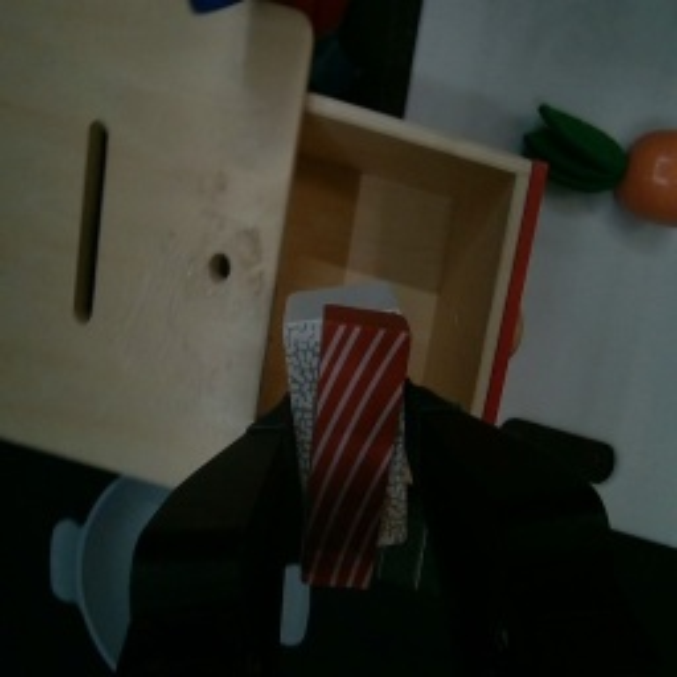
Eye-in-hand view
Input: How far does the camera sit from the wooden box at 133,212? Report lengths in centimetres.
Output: 19.1cm
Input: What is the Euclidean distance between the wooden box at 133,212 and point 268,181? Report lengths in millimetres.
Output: 64mm
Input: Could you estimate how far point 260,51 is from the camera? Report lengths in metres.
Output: 0.181m
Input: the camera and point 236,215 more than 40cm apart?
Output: no
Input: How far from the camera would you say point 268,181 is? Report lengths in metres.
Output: 0.187m
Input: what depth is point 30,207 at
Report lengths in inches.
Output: 7.6in
